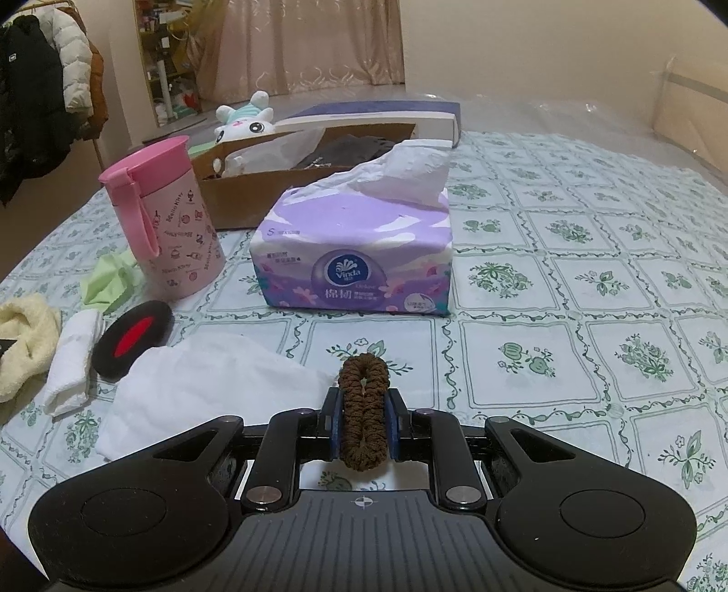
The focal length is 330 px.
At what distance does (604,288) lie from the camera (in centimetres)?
23.6

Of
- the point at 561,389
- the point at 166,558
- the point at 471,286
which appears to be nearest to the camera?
the point at 166,558

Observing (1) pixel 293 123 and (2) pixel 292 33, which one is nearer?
(1) pixel 293 123

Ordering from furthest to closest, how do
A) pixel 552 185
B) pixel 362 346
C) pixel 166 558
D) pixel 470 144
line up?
pixel 470 144, pixel 552 185, pixel 362 346, pixel 166 558

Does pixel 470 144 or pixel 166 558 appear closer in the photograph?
pixel 166 558

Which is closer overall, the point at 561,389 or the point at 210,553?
the point at 210,553

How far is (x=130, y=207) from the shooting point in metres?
0.214

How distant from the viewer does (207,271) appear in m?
0.298

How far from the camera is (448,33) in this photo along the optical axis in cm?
95.8

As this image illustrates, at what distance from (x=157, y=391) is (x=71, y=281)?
0.331m

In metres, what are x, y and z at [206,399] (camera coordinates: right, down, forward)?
(-0.091, 0.049, 0.179)

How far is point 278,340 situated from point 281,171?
17.7 centimetres

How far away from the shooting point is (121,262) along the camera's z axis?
317 millimetres

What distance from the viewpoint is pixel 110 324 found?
247mm

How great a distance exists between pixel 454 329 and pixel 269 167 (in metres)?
0.324

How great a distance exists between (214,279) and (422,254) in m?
0.210

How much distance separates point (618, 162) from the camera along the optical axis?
0.486 metres

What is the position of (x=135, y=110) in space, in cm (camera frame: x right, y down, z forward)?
(-126.7, -113.8, 131.5)

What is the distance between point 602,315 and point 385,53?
6.621 ft

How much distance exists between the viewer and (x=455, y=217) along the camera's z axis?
1.100ft

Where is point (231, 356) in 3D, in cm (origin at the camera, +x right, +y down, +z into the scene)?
(-8.2, 2.6, 20.1)

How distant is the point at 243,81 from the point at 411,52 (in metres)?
1.319

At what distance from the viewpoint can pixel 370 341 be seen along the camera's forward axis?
219mm
